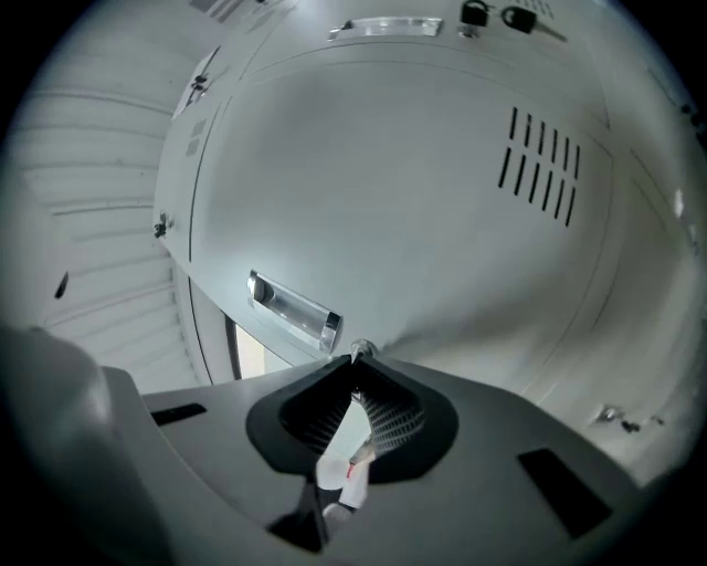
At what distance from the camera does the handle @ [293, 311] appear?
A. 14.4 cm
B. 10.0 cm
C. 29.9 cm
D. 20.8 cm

A

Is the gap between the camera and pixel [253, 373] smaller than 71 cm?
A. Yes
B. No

B

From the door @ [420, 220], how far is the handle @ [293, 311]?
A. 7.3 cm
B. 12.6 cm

B

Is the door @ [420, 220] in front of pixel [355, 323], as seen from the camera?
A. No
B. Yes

B

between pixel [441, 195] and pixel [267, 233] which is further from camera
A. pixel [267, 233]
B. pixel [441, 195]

A

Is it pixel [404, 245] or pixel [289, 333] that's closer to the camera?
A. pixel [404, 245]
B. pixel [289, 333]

A

